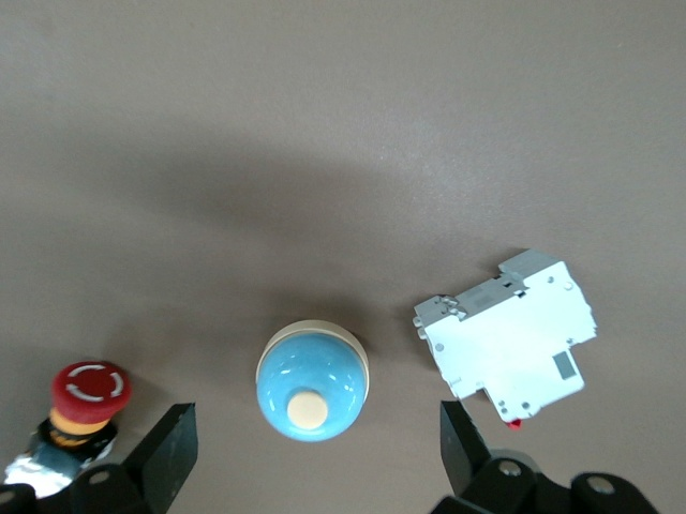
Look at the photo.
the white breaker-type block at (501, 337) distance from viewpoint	20.0 cm
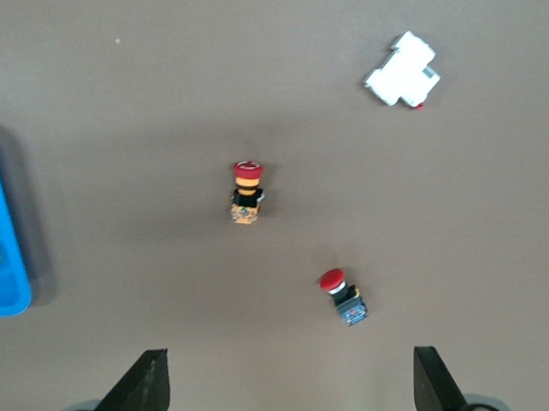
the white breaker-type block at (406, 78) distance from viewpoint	49.1 cm
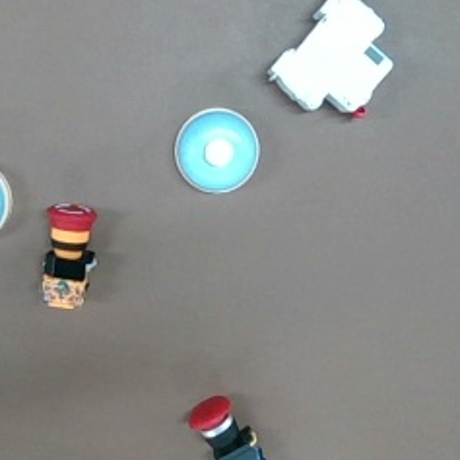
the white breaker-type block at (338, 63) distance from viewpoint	53.2 cm
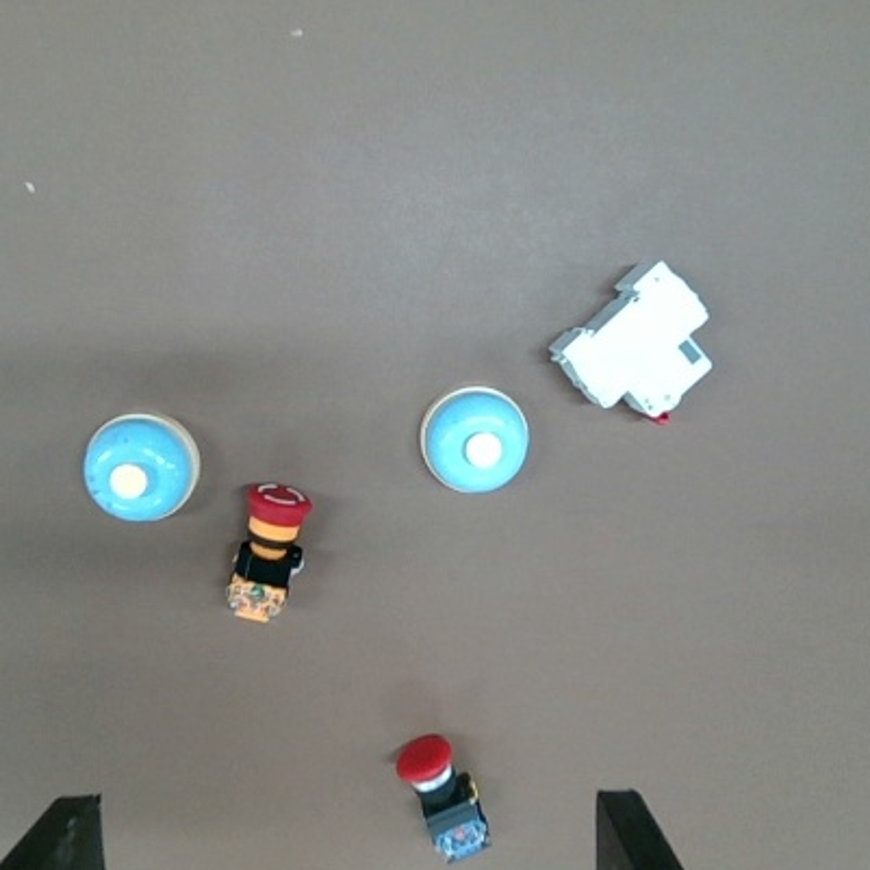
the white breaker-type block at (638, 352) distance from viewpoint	46.8 cm
